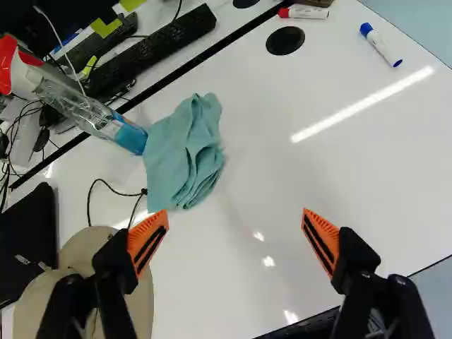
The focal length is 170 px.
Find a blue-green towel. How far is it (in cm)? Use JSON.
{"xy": [182, 155], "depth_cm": 34.6}
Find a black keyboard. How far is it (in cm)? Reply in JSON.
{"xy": [96, 46], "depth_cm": 61.5}
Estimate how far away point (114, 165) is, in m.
0.45
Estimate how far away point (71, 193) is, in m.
0.47
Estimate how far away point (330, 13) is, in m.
0.39
